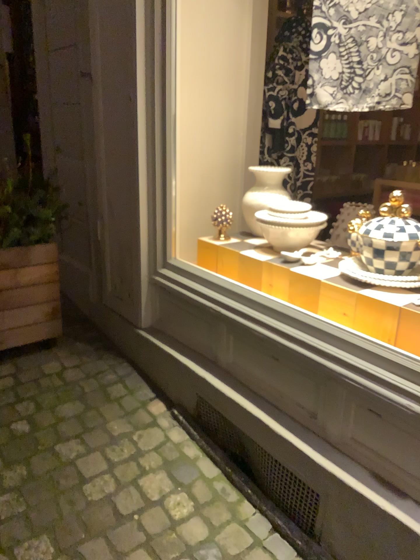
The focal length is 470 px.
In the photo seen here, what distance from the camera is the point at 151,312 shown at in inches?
86.2

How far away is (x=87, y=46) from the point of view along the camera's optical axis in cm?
219

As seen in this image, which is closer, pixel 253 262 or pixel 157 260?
pixel 253 262

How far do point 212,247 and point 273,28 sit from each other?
1.19 m

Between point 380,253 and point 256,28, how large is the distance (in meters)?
1.33

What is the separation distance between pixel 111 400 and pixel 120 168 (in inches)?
40.2

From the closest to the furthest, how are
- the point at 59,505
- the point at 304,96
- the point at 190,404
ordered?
the point at 59,505, the point at 190,404, the point at 304,96

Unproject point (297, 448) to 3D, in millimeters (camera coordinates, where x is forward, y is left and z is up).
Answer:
(1415, -266, -526)

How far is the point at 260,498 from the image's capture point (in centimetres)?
158

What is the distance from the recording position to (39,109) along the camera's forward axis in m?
2.76

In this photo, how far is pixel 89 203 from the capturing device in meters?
2.46

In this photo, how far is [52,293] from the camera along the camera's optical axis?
2.23 m

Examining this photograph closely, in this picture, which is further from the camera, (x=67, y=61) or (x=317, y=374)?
(x=67, y=61)

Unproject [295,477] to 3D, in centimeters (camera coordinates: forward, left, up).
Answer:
(145, -27, -63)

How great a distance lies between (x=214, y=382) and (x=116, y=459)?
450 mm

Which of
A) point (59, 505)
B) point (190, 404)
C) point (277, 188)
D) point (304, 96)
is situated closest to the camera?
point (59, 505)

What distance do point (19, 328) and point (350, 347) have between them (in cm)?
154

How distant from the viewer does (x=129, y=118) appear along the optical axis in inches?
79.1

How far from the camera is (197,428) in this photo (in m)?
1.87

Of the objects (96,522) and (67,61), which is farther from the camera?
(67,61)

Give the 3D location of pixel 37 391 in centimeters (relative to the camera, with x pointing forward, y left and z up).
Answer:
(202, 74, -51)

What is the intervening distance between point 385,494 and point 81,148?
2048 mm

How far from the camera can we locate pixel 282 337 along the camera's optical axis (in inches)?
59.3
